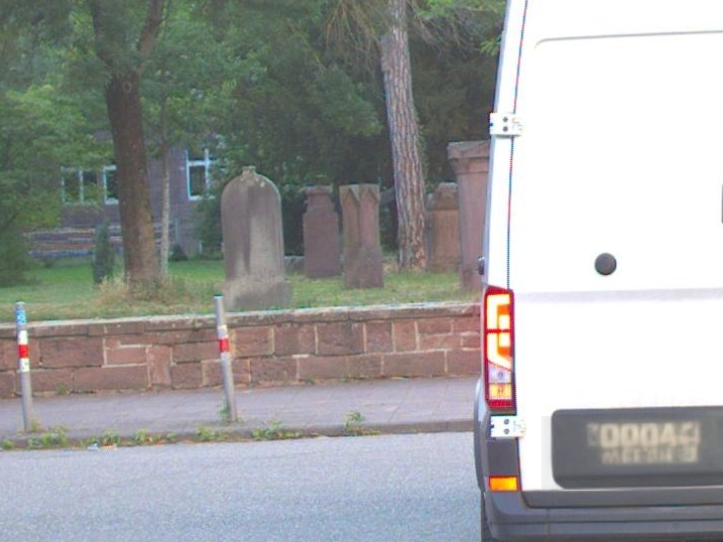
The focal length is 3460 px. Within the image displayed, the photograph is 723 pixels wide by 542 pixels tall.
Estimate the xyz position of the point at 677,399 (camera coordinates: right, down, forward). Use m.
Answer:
(1.07, 0.43, 11.74)

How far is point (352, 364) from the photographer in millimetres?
28547

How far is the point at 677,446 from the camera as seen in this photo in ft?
38.5

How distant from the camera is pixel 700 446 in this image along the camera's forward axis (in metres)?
11.7

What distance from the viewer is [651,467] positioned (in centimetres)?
1172

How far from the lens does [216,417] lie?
2679 cm

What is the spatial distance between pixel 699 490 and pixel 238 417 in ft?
49.7

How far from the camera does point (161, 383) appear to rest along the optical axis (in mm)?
28671

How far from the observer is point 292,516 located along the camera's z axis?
1841 centimetres

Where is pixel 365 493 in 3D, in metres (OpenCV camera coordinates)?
(0.02, 1.26, 19.61)

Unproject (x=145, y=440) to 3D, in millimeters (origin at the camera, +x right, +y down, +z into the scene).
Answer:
(-1577, 1234, 25388)

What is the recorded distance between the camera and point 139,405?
28029 millimetres

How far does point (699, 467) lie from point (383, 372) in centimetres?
1683

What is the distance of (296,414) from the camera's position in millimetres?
26569
